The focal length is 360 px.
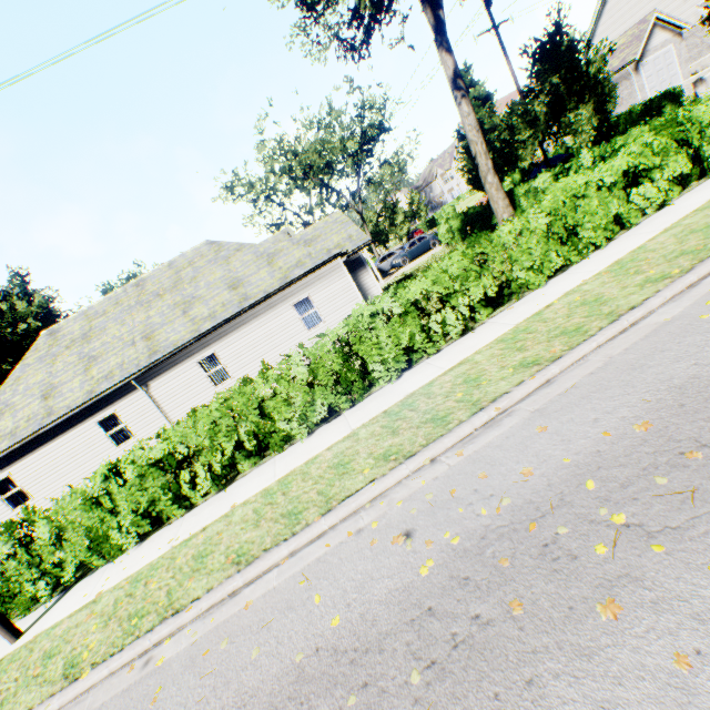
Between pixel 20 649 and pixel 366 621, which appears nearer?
pixel 366 621

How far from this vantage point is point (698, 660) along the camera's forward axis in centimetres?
205

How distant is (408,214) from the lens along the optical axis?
3944cm

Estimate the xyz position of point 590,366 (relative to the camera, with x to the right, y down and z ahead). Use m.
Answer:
(3.33, 0.16, 5.01)

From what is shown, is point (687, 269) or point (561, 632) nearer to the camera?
point (561, 632)

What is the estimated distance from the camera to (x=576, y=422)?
4211 millimetres

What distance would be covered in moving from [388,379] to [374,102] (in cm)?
3535

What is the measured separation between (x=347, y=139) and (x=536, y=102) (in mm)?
18825

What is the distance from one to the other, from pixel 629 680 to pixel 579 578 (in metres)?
0.66

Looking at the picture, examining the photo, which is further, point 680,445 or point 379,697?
point 680,445

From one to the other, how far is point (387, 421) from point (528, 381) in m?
2.49

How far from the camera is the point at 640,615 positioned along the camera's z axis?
2.36 meters

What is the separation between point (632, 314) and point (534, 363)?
1.58 m

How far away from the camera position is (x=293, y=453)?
297 inches

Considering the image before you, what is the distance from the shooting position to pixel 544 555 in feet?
9.96

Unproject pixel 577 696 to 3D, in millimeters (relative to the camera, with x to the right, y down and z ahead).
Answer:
(1366, 2095, 2180)

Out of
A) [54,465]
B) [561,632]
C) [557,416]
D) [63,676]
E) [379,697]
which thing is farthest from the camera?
[54,465]

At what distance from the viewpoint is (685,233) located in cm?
695

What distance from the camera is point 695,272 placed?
5520mm

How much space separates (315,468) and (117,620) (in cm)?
367

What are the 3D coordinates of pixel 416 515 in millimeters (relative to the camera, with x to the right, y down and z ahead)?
(735, 1914, 4238)

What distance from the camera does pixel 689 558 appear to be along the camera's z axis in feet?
8.17

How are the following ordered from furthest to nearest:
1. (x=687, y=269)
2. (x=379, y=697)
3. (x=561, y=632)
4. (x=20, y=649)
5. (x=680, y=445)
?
(x=20, y=649) → (x=687, y=269) → (x=680, y=445) → (x=379, y=697) → (x=561, y=632)
